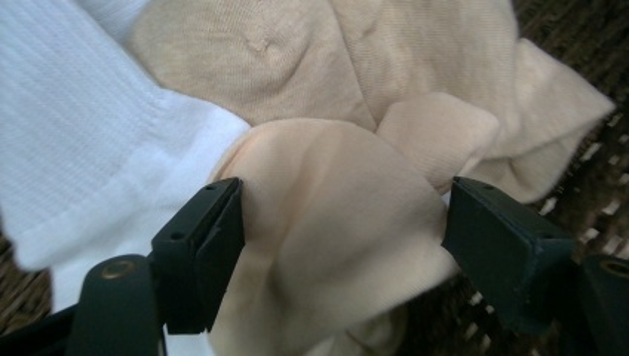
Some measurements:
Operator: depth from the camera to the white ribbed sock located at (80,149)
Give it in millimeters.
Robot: 99
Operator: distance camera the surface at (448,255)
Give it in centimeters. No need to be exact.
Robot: 9
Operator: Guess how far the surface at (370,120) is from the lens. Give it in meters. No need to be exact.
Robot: 0.12
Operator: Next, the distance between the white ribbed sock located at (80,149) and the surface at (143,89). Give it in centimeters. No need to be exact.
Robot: 3
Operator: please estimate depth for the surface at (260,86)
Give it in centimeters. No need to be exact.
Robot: 10
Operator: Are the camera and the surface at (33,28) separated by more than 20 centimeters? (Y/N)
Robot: N
